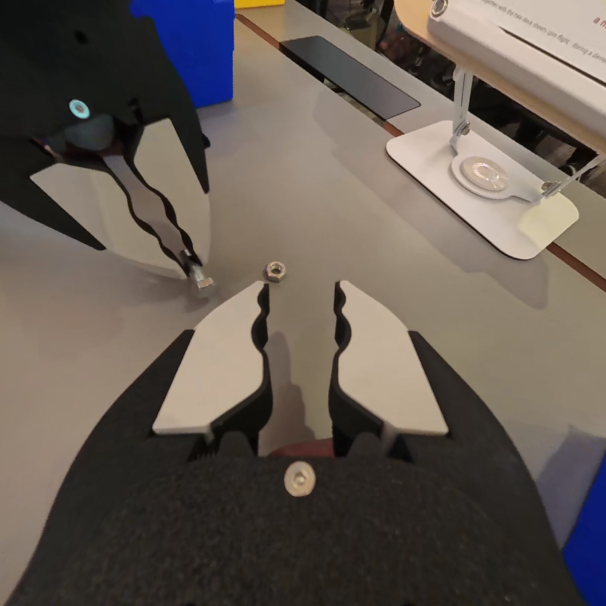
What's the distance to pixel (478, 298) from the camera position?

24.6 centimeters

Which of pixel (348, 333) and pixel (264, 296) is the camera farther from?

Pixel (264, 296)

What is the depth value of pixel (106, 297)?

19.7 centimeters

Find the depth of pixel (47, 150).

11.0 centimeters

